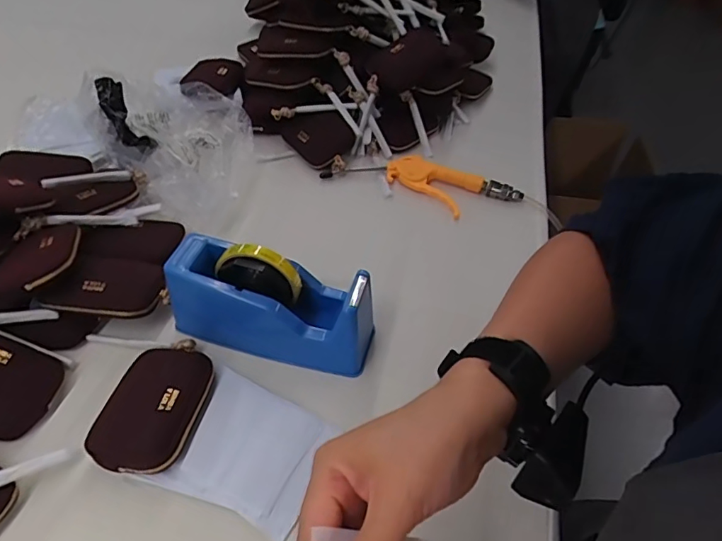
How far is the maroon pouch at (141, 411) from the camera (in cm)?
45.0
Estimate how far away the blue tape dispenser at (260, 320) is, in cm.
49.0
